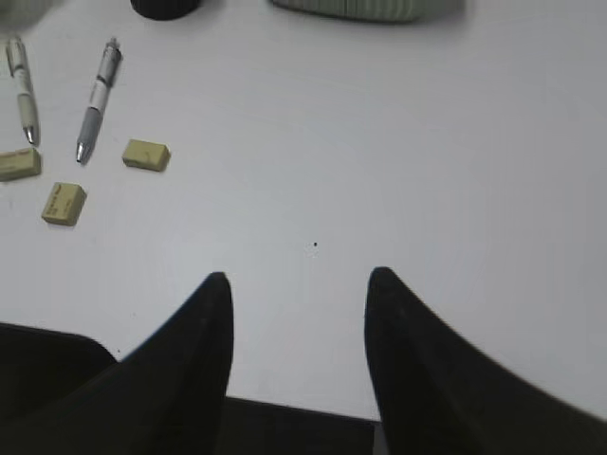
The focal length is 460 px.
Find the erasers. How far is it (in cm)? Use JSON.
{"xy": [147, 154], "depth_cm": 38.5}
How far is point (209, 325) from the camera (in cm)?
9.2
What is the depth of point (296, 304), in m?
0.33
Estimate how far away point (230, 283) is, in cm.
34.1
